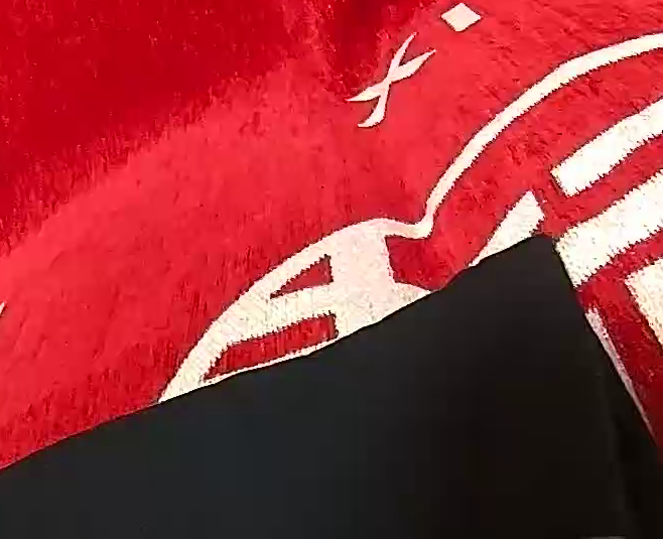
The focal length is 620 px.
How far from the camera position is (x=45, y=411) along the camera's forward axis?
200 mm

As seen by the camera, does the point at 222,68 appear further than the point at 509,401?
Yes

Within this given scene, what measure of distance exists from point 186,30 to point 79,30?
7.5 cm

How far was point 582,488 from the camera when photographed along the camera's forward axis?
0.311 ft

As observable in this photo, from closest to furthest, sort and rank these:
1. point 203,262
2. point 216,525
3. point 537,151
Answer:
point 216,525
point 537,151
point 203,262

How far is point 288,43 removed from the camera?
400 millimetres

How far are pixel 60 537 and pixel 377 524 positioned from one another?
0.276ft

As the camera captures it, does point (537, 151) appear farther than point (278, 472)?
Yes

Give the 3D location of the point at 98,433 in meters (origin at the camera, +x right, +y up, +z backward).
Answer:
(-0.062, -0.041, -0.153)

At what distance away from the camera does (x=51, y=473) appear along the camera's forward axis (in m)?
0.15

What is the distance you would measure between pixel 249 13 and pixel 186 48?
0.155ft

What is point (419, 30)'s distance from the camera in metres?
0.36

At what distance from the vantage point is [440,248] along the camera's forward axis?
0.21 meters

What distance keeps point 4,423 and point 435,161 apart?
0.20m

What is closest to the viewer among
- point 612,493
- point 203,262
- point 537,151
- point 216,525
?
point 612,493

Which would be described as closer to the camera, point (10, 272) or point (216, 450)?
point (216, 450)

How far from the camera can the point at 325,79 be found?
1.252 ft

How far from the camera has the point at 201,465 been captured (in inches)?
5.19

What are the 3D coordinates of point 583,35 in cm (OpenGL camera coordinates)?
(9.8, 9.9, -22.5)

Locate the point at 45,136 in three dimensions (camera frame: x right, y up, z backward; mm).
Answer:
(-200, 105, -411)

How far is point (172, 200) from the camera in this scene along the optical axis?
30.5 centimetres

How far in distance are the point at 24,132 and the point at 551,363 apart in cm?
41.3

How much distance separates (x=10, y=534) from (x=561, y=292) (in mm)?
151
